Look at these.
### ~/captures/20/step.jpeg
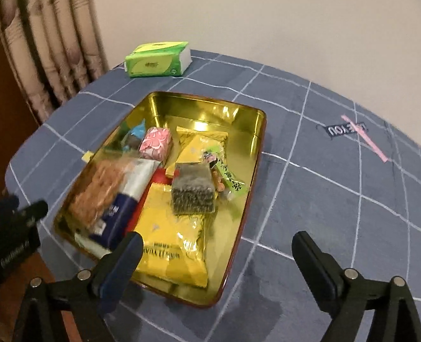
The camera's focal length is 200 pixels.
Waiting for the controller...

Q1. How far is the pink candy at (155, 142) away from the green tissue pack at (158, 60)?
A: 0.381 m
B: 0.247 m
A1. B

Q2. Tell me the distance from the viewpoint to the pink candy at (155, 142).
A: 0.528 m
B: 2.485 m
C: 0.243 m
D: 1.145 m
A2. C

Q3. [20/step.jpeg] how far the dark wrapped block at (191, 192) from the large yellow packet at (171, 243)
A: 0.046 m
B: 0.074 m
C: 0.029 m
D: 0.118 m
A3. A

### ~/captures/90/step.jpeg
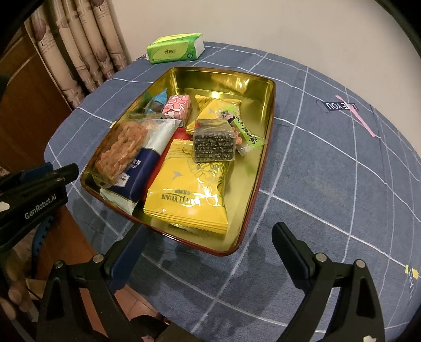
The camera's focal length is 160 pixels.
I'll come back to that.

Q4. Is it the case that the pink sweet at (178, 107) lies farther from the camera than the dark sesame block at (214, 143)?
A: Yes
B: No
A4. A

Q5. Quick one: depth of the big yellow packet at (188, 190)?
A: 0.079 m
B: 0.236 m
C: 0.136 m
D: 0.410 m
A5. C

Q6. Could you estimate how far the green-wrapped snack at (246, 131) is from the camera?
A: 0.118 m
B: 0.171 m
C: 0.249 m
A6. B

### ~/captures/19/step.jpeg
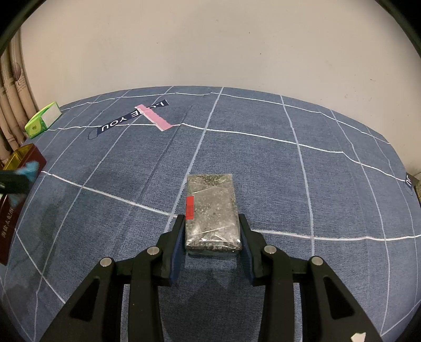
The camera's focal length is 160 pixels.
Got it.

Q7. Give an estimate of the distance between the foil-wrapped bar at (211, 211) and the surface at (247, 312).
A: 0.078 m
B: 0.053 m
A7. A

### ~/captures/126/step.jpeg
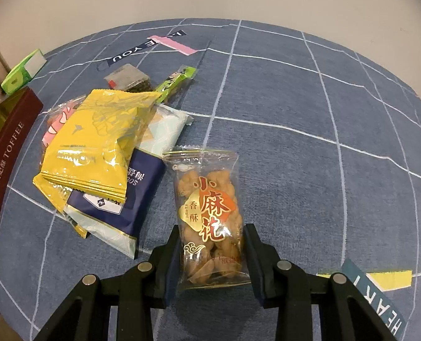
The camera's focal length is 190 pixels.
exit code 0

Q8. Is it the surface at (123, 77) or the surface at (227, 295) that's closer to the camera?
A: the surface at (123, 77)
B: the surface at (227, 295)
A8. B

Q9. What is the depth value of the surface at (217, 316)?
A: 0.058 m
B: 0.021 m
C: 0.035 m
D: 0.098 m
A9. D

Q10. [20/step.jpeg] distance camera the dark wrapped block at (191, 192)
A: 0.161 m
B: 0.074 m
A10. A

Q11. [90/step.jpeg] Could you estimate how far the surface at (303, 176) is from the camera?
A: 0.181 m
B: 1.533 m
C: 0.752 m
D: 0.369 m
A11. A

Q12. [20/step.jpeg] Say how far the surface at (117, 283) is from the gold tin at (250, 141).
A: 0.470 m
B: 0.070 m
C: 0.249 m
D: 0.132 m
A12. C

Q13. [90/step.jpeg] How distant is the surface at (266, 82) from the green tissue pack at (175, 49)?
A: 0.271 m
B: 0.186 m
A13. A

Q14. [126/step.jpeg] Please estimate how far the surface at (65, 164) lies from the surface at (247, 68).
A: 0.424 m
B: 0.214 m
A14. B

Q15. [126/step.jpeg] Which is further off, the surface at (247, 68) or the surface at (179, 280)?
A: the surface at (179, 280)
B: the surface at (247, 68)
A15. B

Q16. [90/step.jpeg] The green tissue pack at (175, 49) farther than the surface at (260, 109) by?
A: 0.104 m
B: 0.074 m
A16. B

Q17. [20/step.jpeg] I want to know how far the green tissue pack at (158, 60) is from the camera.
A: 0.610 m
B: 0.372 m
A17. B

